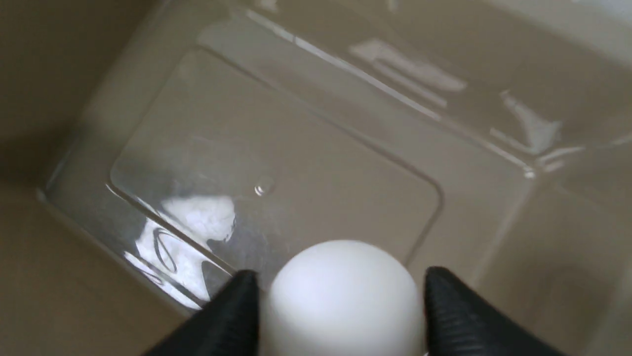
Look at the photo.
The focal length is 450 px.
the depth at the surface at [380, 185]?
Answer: 24.5 cm.
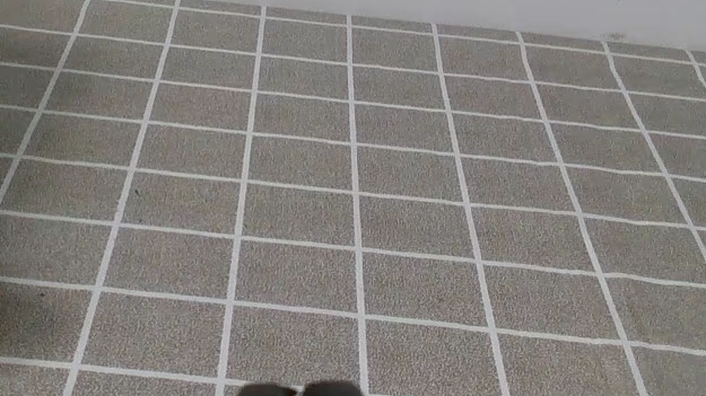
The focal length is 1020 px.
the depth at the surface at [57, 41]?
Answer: 50.3 cm.
